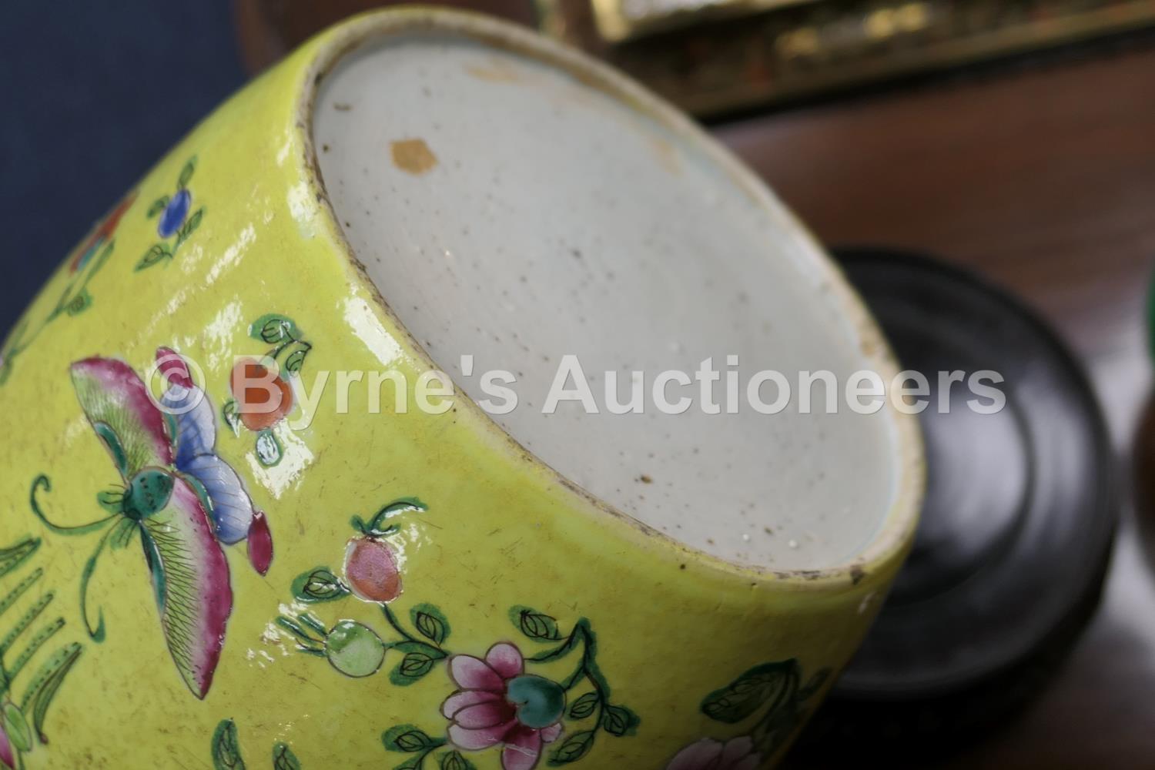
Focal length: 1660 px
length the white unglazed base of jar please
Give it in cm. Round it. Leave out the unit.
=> 13
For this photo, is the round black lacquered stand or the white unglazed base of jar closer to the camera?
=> white unglazed base of jar
